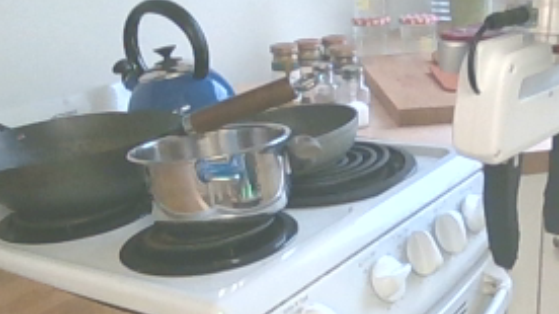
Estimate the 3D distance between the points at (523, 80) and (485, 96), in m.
0.040
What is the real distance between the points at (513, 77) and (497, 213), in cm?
11.4
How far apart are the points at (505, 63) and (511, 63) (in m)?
0.007
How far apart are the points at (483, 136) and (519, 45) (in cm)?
6.5
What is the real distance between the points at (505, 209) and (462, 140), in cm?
7.8
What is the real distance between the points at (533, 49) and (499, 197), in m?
0.111
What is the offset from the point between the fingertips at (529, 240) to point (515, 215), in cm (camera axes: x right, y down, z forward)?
-2.1, -1.9, -5.7
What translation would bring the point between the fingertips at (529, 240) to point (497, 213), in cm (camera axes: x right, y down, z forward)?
-3.5, -2.1, -5.4
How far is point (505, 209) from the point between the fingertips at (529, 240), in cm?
7.2
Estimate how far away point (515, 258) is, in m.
0.617
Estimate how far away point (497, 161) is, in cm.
57.4
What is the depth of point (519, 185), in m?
0.592
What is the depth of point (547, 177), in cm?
67.3
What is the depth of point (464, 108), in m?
0.537
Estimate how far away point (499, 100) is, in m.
0.524
